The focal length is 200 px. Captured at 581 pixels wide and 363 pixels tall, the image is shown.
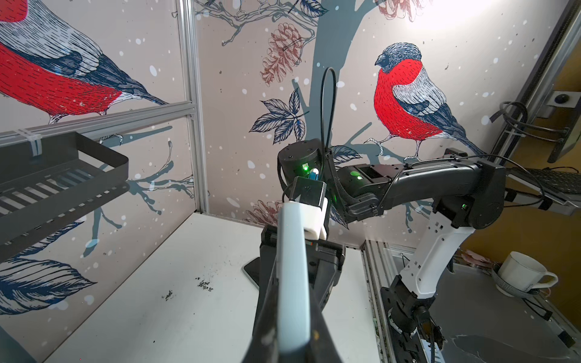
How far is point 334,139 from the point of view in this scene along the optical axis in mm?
694

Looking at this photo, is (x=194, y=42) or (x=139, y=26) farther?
(x=194, y=42)

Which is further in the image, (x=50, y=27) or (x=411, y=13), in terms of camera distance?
(x=411, y=13)

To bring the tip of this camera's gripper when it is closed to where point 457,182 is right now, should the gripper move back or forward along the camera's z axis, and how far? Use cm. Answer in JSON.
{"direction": "forward", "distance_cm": 24.5}

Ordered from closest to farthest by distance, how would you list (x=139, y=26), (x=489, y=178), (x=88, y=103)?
(x=489, y=178), (x=88, y=103), (x=139, y=26)

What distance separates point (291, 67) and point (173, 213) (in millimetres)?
646

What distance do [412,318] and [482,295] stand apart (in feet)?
1.282

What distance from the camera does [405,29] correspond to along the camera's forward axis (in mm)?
541

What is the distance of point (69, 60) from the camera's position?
15.66 inches

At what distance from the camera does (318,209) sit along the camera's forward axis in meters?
0.182

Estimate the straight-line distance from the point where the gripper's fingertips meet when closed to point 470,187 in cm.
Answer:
39.8

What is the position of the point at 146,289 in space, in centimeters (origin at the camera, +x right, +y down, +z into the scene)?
(-39.9, 29.2, 56.8)

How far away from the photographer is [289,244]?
0.286 feet

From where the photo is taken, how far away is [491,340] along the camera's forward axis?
1.816 feet

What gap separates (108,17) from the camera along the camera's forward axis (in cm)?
44.9

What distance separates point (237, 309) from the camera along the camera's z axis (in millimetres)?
553

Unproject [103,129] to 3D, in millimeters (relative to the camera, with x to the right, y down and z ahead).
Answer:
(-396, -94, 433)

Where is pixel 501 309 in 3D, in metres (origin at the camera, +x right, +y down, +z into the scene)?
(0.660, 0.387, 0.636)

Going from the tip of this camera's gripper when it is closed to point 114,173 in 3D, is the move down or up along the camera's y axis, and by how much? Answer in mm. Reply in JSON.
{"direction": "up", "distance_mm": 56}

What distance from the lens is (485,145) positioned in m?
0.639

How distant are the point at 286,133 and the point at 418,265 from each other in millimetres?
516

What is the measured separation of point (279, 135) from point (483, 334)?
80.8 cm

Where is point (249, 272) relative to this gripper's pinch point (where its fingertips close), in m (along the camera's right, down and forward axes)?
(-0.124, 0.231, 0.550)

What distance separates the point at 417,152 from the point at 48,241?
965mm

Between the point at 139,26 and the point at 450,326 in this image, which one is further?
the point at 450,326

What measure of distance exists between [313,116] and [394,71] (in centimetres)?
25.7

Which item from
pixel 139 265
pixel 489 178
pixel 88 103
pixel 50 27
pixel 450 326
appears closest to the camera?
pixel 489 178
